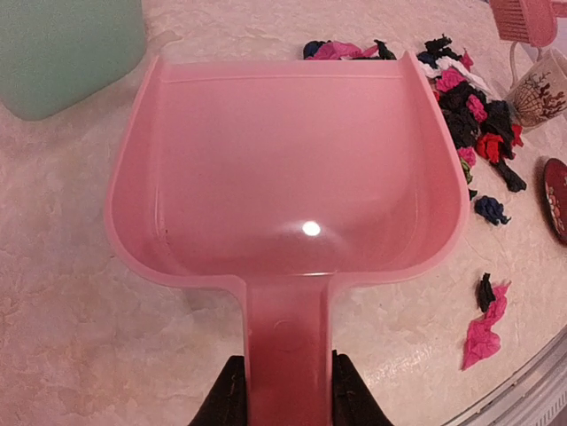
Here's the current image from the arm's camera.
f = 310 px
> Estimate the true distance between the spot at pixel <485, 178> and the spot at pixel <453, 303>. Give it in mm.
176 mm.
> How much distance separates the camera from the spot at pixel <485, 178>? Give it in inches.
13.9 in.
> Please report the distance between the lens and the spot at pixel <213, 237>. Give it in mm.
134 mm.
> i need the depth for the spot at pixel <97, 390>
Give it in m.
0.207 m.
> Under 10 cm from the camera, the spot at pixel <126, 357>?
No.
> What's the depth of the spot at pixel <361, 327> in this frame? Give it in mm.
267 mm.
